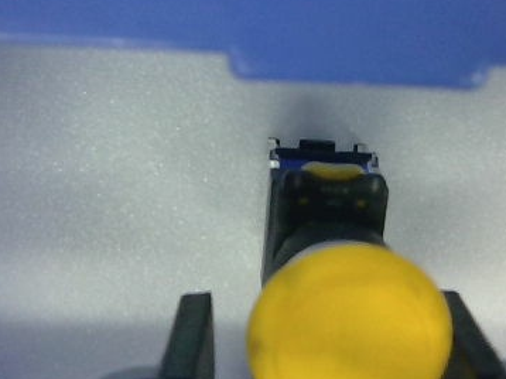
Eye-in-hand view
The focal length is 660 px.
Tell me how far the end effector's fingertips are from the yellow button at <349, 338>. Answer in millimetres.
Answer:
38
